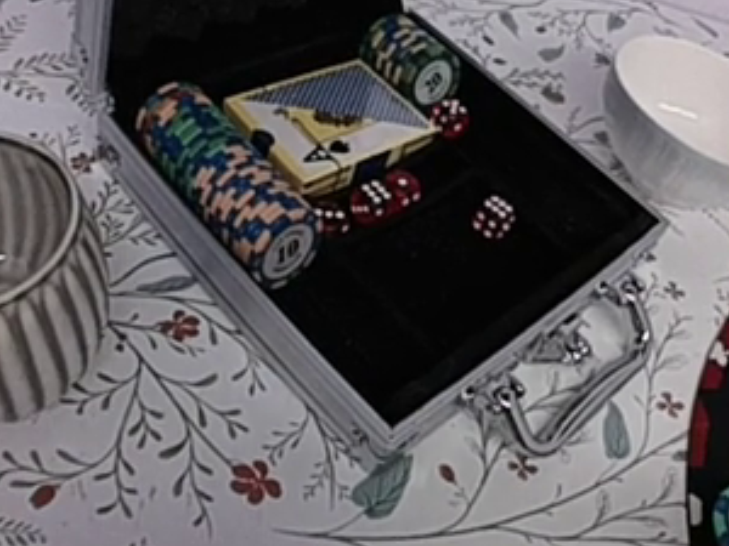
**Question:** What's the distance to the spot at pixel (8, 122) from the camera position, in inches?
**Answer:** 15.5

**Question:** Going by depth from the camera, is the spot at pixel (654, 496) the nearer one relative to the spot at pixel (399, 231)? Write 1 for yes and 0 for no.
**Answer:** 1

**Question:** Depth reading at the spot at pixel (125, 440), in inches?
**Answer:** 12.0

